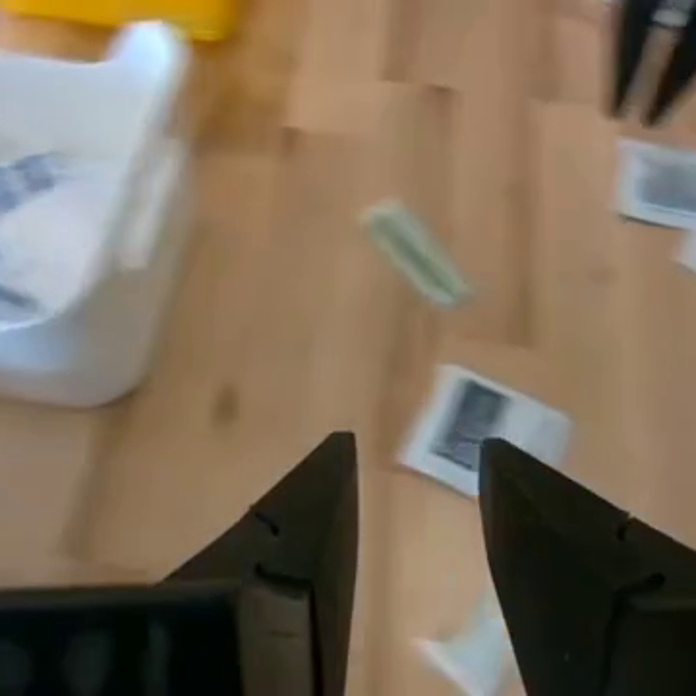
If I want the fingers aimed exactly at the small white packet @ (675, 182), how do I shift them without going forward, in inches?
Right 5.8 inches and up 1.1 inches

